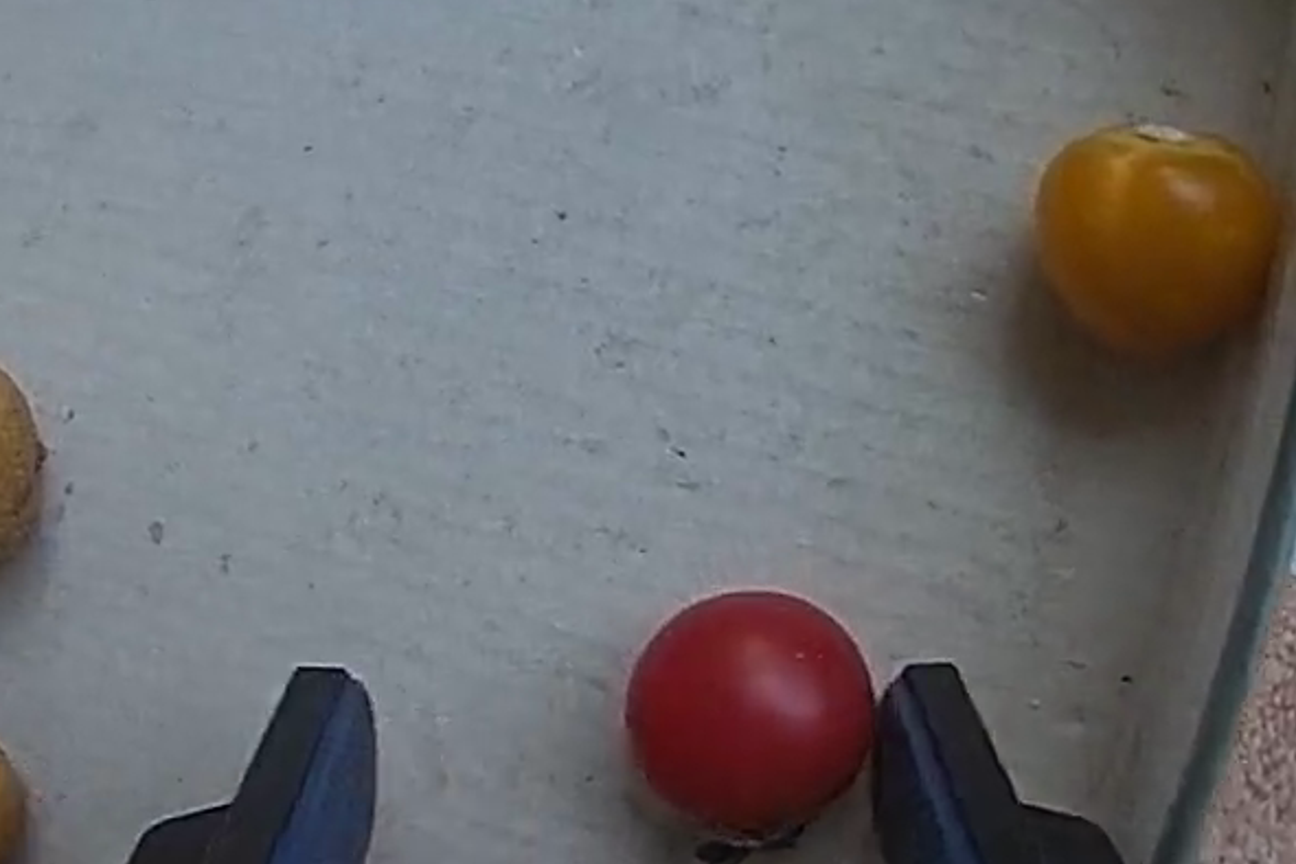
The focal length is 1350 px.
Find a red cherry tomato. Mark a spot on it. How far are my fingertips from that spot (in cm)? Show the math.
Where the fingertips would meet: at (630, 739), depth ≈ 12.9 cm
Red cherry tomato: at (755, 685), depth ≈ 11.7 cm
Ahead = object depth − fingertip depth = 11.7 − 12.9 = -1.2 cm
Right of the fingertips ≈ 1.1 cm
Down from the fingertips ≈ -0.8 cm
Straight-line distance = √(ahead² + right² + down²) = √((-1.2)² + 1.1² + (-0.8)²) = 1.8 cm
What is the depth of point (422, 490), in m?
0.142
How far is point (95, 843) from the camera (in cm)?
15.2
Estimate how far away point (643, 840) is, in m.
0.134
